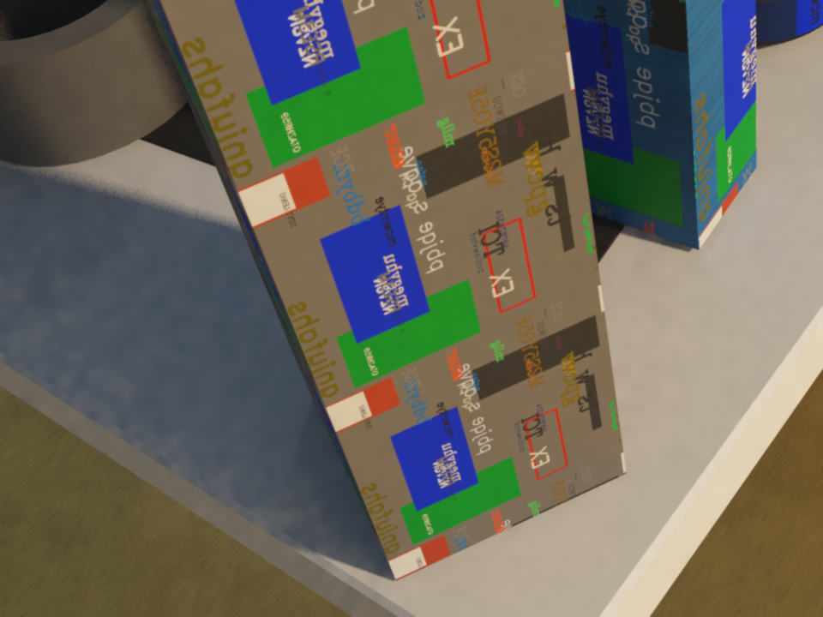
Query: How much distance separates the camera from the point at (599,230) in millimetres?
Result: 432
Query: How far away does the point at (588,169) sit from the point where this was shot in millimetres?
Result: 421
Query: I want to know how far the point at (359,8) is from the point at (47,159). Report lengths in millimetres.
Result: 294
